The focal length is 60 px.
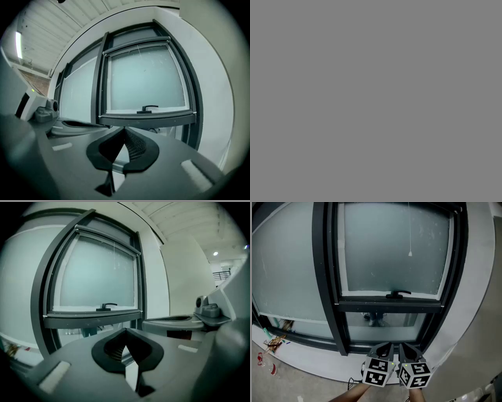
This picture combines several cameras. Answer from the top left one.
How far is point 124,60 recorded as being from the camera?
78.9 centimetres

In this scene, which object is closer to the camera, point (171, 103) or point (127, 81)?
point (171, 103)

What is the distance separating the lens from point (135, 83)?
0.698 meters

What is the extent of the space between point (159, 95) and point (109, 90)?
0.631 metres

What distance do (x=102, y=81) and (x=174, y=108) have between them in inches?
36.24

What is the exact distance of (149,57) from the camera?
2.167 feet

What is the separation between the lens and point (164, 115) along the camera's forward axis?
0.478 m

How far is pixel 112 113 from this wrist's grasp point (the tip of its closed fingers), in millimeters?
635

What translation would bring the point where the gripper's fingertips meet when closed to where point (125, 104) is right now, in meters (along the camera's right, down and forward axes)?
(0.025, 0.038, 0.614)

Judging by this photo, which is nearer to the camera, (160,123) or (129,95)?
(160,123)

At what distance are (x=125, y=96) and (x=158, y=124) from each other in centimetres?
48.1

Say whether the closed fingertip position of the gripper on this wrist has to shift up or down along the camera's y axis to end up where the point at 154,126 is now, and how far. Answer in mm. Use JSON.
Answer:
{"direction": "down", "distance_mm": 236}

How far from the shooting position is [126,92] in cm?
73.0

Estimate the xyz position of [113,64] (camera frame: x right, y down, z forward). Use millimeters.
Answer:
(-173, -506, 857)

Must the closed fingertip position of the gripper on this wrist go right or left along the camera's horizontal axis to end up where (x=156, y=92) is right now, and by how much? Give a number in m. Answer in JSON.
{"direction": "right", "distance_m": 0.360}

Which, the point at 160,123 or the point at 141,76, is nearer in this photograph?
the point at 160,123

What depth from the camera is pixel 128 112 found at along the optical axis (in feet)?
2.206

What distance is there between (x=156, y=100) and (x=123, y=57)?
0.757 meters

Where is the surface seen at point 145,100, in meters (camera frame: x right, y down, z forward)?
(0.238, 0.043, 0.633)

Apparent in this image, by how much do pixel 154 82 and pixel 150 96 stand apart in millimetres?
166

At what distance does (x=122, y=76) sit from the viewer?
77.5cm

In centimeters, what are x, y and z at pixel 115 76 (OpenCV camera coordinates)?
(-12.4, -28.6, 81.6)

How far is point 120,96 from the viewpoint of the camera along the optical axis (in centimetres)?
75.7

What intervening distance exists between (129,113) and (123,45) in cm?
94.6

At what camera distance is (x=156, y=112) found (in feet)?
1.832
